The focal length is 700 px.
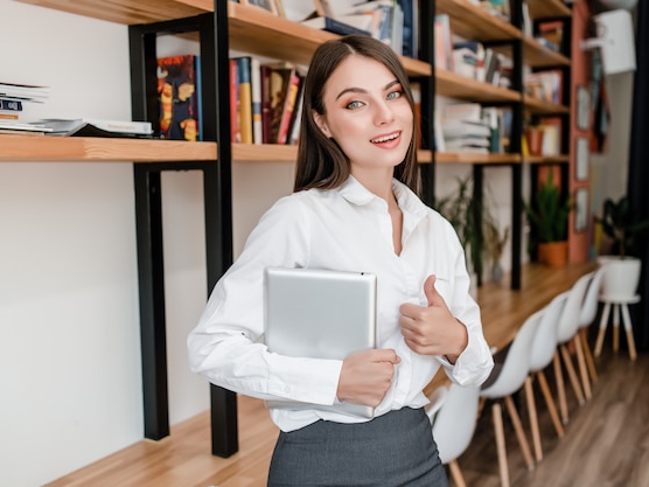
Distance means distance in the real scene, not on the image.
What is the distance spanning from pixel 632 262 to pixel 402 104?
4.23 m

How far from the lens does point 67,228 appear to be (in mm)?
1751

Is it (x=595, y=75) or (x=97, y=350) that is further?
(x=595, y=75)

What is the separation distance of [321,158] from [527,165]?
4.34 m

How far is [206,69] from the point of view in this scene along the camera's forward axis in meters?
1.72

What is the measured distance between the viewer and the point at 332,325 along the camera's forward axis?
3.75 ft

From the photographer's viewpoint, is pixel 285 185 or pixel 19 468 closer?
pixel 19 468

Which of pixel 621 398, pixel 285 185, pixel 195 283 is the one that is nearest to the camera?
pixel 195 283

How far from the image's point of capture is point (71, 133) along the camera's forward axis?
4.57ft

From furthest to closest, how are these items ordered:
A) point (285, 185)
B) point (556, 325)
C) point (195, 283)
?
point (556, 325) → point (285, 185) → point (195, 283)

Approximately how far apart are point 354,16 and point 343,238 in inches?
60.2

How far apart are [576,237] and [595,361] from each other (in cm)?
96

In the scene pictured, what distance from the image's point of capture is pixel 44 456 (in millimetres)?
1725

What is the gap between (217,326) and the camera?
45.3 inches

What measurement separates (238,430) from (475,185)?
269 cm

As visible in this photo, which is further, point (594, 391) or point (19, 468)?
point (594, 391)

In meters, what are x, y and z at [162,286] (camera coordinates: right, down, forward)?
(-0.45, 0.12, 1.95)

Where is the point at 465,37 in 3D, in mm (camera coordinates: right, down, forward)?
(816, -1191, 4057)

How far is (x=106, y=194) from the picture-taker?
6.11ft

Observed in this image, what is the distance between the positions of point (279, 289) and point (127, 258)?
0.91 metres

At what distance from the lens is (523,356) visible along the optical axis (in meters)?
2.86

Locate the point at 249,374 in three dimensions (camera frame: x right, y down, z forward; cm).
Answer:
(-12, 21, 112)

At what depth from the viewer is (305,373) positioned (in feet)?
3.70
